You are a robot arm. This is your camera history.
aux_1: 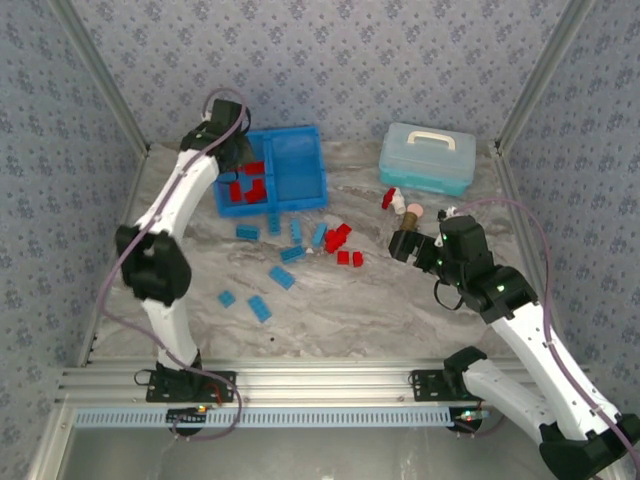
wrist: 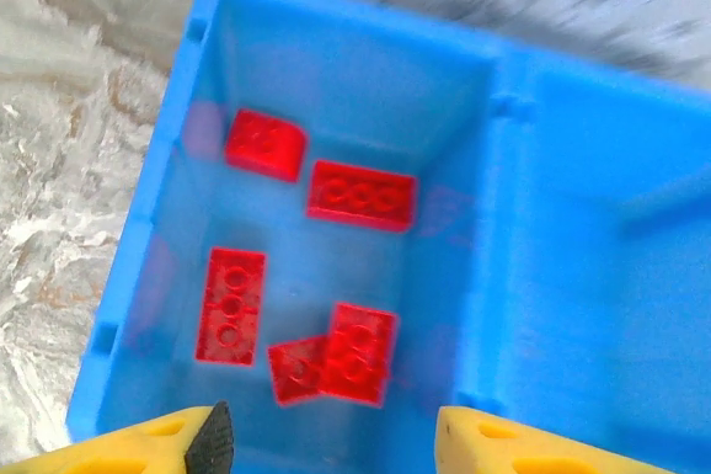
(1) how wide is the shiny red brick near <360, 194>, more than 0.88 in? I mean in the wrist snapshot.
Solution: Yes.
